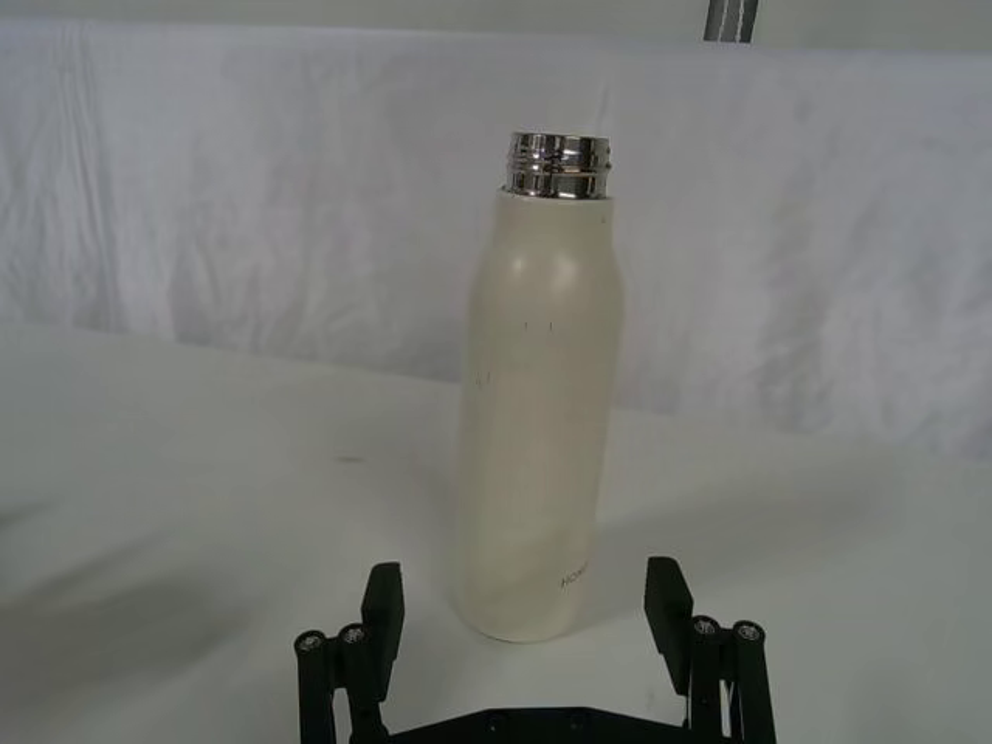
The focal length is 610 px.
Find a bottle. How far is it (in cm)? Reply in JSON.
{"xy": [546, 309], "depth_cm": 23.6}
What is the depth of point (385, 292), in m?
0.63
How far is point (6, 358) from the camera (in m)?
0.58
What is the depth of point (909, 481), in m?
0.47
